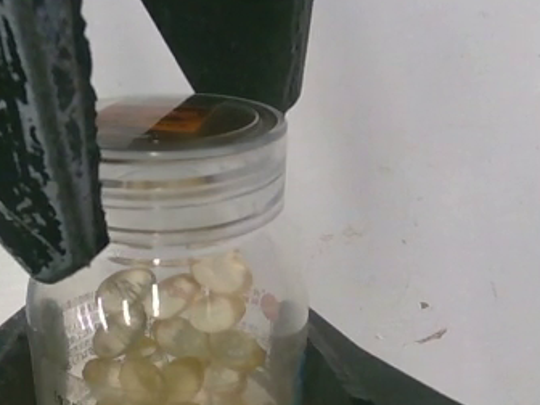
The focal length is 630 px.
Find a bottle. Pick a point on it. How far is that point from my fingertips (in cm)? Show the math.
Where the fingertips would meet: at (171, 311), depth ≈ 14.9 cm
Bottle: at (169, 344), depth ≈ 9.6 cm
Ahead = object depth − fingertip depth = 9.6 − 14.9 = -5.3 cm
Right of the fingertips ≈ 0.0 cm
Down from the fingertips ≈ -0.1 cm
Distance = √(ahead² + right² + down²) = √((-5.3)² + 0.0² + (-0.1)²) = 5.3 cm
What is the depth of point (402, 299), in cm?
32.3
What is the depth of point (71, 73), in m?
0.066
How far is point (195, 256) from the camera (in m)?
0.094
